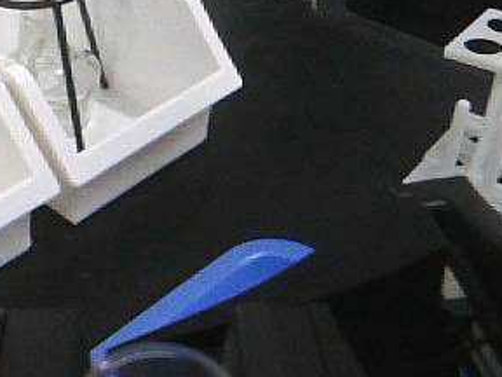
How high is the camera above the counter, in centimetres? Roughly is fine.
38 cm
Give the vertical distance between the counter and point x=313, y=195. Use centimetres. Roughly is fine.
0 cm
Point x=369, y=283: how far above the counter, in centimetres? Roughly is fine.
26 cm
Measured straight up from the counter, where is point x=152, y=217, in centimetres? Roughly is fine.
0 cm
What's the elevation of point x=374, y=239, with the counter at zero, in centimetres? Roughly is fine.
26 cm
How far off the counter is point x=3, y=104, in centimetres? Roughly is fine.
10 cm
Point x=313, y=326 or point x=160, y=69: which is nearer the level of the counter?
Point x=160, y=69
